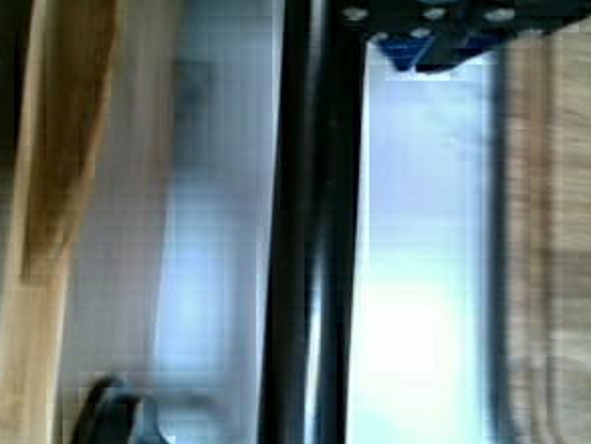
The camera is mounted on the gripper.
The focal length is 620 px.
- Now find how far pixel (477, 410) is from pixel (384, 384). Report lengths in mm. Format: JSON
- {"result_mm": 34}
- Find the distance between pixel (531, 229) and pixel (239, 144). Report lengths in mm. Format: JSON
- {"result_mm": 110}
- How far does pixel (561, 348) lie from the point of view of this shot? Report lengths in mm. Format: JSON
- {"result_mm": 218}
